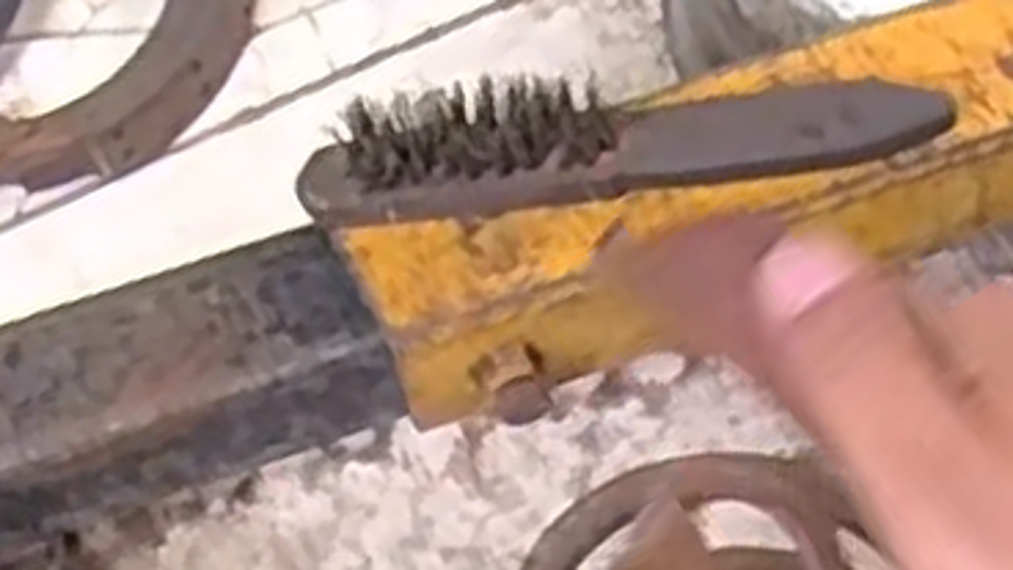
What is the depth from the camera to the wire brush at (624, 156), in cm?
65.9
